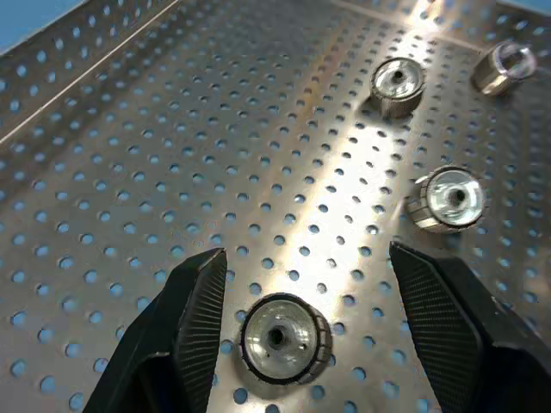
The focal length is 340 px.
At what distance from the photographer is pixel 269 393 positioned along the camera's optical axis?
16.5 centimetres

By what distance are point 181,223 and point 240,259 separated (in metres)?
0.04

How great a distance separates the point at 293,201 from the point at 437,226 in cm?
9.0

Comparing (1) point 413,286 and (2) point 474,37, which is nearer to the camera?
(1) point 413,286

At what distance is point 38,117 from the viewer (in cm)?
23.5

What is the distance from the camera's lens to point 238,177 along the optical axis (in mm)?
223

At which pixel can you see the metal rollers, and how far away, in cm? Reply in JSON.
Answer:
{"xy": [448, 199], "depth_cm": 20.6}

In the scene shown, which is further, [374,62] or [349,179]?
[374,62]

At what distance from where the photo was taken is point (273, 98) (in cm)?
26.1

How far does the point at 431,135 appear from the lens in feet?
0.83

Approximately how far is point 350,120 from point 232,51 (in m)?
0.12

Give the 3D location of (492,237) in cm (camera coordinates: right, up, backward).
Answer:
(13.9, -1.8, -21.6)

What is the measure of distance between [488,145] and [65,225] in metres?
0.30

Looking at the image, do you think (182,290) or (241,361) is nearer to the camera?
(182,290)

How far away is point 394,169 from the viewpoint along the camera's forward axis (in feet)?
0.78

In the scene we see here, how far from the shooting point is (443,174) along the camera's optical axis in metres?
0.21

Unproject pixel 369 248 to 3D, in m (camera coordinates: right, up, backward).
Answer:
(0.057, -0.024, -0.208)

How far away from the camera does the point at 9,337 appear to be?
0.17m
